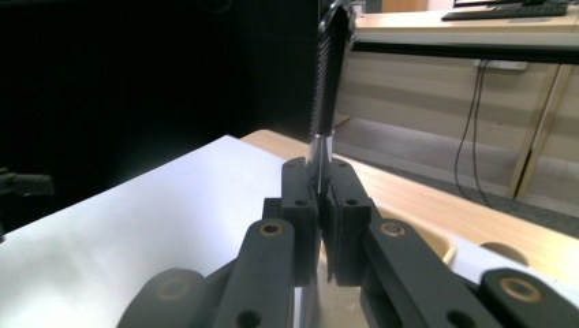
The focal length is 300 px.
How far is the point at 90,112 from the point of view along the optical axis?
891 mm

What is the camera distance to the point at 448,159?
148.0 centimetres

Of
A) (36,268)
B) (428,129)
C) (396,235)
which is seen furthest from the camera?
(428,129)

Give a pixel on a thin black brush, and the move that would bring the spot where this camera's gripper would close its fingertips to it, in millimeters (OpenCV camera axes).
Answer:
[329, 82], offset (2, -27, -35)

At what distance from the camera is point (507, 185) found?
136.5cm

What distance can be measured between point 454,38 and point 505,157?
2.240 ft

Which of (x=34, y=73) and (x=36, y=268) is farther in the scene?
(x=34, y=73)

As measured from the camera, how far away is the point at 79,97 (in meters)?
0.86

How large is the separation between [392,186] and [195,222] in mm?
313

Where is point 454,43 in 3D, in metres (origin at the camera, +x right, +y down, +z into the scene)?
(0.499, -0.364, 0.891)

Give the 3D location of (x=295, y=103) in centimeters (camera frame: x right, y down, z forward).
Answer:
(3.1, -27.9, 137.9)

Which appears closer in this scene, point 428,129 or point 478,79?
point 478,79

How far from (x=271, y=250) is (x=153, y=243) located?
399 mm

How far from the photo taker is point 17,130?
0.77 metres

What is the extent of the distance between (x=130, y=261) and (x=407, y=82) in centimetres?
138.9

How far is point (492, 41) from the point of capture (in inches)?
33.48

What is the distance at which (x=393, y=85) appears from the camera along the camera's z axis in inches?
57.73

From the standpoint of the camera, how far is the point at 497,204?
1.36m
